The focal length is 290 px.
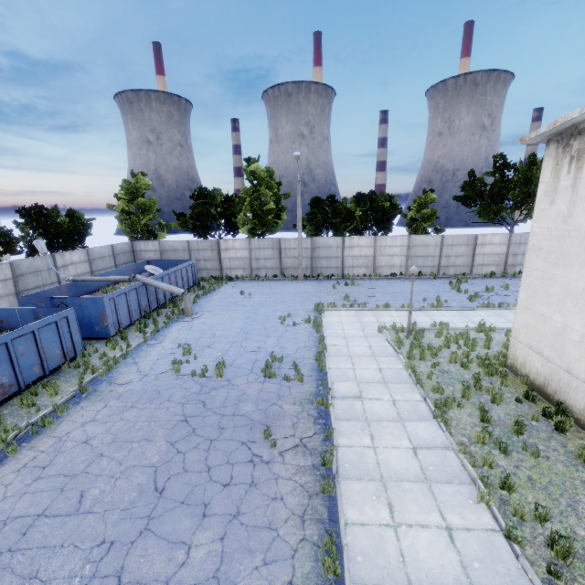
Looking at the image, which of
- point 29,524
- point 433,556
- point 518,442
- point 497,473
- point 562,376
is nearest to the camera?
point 433,556

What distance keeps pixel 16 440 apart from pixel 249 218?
2214cm

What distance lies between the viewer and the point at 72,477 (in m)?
7.02

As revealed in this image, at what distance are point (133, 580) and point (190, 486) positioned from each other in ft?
5.93

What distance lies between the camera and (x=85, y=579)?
5.04 m

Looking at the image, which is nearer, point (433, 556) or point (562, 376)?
point (433, 556)

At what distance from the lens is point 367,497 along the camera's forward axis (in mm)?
6324

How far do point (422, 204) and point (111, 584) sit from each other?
108 feet

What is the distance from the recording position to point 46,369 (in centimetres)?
1123

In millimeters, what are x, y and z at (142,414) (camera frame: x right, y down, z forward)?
(-4719, 3830, 9180)

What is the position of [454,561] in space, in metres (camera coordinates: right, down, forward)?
(2.85, 4.73, 5.14)

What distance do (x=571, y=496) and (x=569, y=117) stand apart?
30.2 feet

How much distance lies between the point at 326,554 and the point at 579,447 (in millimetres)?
7123

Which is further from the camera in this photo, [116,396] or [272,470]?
[116,396]

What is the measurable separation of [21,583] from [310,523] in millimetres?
5068

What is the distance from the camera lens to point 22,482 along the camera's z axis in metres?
6.93

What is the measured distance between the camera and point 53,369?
1176 centimetres

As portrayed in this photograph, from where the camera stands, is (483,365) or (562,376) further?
(483,365)

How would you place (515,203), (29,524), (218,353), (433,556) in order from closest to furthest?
(433,556) < (29,524) < (218,353) < (515,203)

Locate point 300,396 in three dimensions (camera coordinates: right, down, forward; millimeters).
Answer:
(262, 3503, 9875)

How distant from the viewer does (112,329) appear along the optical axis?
1484cm

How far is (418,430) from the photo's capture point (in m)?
8.15

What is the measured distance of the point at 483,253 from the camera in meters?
26.2
